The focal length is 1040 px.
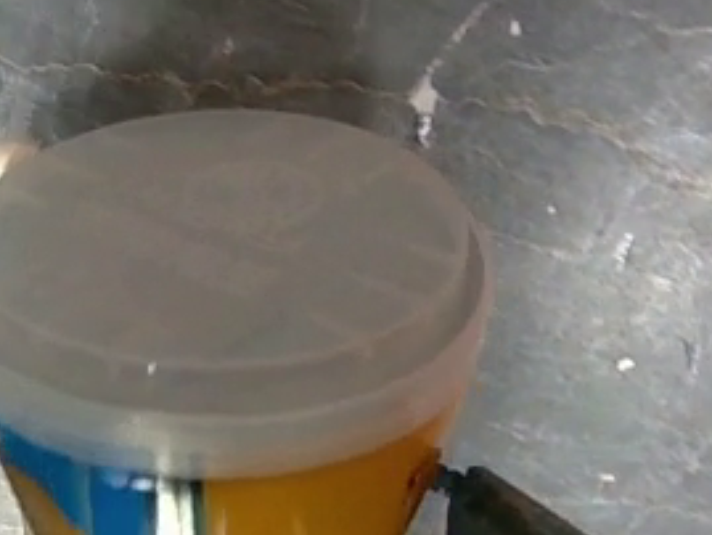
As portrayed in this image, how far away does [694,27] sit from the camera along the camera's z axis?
0.15m

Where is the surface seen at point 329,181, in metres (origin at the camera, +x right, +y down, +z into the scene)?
(-0.004, -0.011, 0.138)

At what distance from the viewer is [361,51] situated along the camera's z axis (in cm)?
14.9

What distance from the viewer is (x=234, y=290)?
0.12 meters

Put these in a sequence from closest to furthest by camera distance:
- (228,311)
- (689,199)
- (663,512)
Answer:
1. (228,311)
2. (689,199)
3. (663,512)

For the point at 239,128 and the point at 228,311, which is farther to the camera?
the point at 239,128

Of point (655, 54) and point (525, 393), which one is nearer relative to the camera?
point (655, 54)

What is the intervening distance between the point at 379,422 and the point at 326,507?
0.01 meters

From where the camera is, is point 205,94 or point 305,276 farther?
point 205,94

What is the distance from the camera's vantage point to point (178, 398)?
4.10 inches

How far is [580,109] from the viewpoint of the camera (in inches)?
6.11

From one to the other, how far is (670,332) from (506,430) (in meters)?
0.03

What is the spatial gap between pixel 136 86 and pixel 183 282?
0.04 metres

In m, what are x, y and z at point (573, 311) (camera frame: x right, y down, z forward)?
(0.035, 0.007, 0.174)

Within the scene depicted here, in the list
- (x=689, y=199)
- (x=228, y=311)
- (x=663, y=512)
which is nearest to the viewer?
(x=228, y=311)

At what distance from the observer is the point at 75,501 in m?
0.11

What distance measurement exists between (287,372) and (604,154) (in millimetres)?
72

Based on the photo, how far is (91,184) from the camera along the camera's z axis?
133 millimetres

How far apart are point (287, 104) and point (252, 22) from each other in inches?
0.51

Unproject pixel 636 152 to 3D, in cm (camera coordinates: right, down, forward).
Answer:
(4.0, -1.6, 15.9)

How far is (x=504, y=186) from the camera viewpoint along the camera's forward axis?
16.1 centimetres

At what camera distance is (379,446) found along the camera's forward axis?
11.3 centimetres

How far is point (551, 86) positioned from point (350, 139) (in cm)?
2.9
